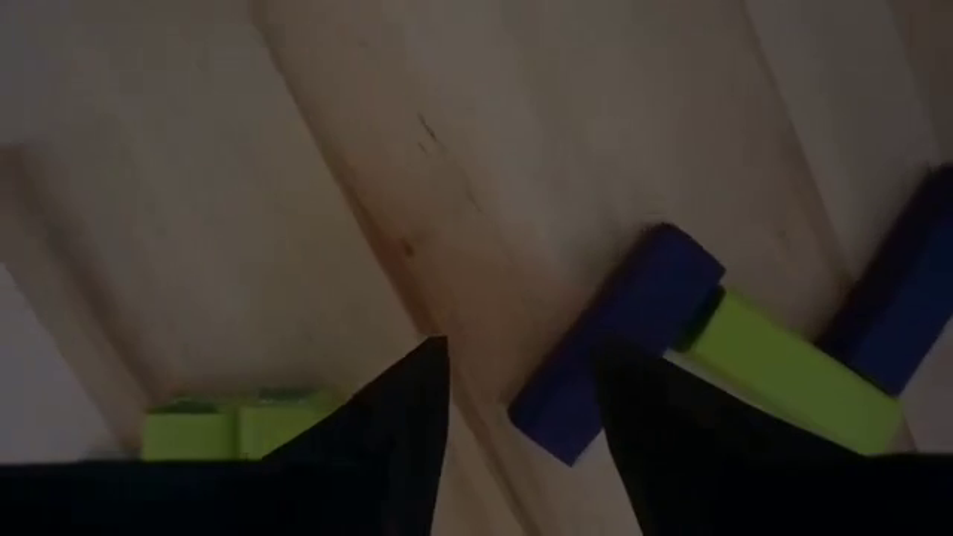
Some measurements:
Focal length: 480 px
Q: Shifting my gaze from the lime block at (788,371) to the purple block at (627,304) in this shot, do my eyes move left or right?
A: left
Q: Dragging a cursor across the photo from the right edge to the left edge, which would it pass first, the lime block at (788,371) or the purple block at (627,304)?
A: the lime block
